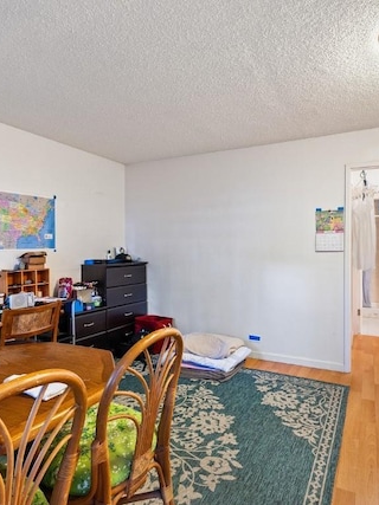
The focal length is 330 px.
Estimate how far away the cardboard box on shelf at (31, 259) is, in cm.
314.7
